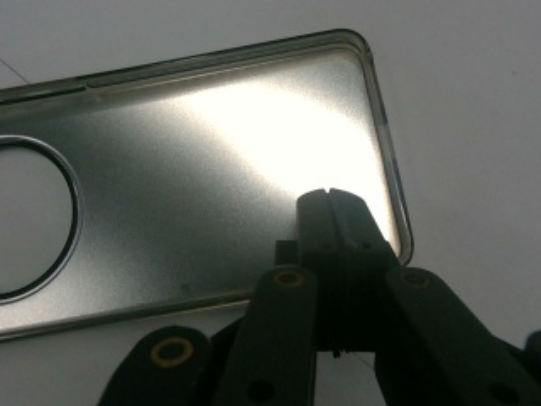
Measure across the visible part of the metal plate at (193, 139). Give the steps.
Physical span ≈ 8.2 cm
Edges: (134, 68), (177, 308)
Apparent span = √((177 - 134)² + (308 - 68)²) = 244 px
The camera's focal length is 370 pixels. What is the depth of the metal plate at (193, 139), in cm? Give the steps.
Depth = focal length × physical span / apparent span = 370 × 8.2 / 244 = 12.4 cm
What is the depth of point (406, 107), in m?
0.122
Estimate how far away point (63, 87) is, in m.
0.129
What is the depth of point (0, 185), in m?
0.127
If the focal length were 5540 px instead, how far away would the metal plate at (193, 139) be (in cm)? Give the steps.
Depth = focal length × physical span / apparent span = 5540 × 8.2 / 244 = 186.2 cm
